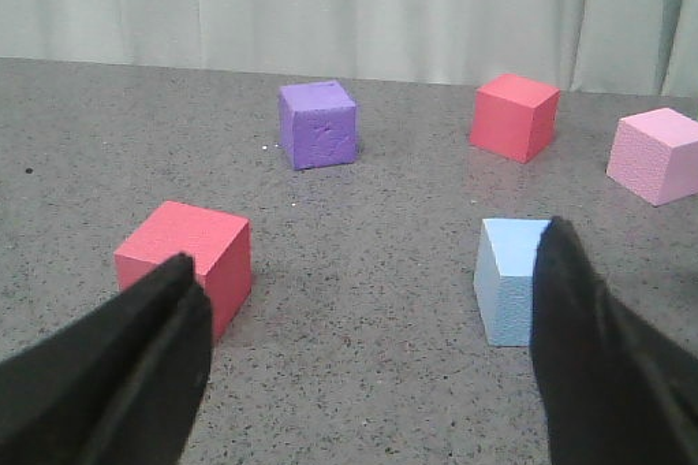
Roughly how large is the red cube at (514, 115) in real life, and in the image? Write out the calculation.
Physical size ≈ 8.3 cm
Endpoints: (508, 158), (521, 77)
Size in pixels = √((521 - 508)² + (158 - 77)²) = 82 px
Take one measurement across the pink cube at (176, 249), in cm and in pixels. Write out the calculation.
Physical size ≈ 8.6 cm
Endpoints: (136, 228), (249, 289)
Size in pixels = √((249 - 136)² + (289 - 228)²) = 128 px
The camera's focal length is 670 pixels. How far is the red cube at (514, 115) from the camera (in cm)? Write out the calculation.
Distance from the camera = focal length × physical size / size in pixels = 670 × 8.3 / 82 = 67.8 cm
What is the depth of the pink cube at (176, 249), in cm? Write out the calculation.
Distance from the camera = focal length × physical size / size in pixels = 670 × 8.6 / 128 = 45.0 cm
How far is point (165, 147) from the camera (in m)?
0.640
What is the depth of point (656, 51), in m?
0.783
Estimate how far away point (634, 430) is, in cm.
8.1
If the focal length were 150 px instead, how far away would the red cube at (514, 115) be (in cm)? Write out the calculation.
Distance from the camera = focal length × physical size / size in pixels = 150 × 8.3 / 82 = 15.2 cm
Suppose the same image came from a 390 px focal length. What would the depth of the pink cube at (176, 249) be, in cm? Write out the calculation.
Distance from the camera = focal length × physical size / size in pixels = 390 × 8.6 / 128 = 26.2 cm
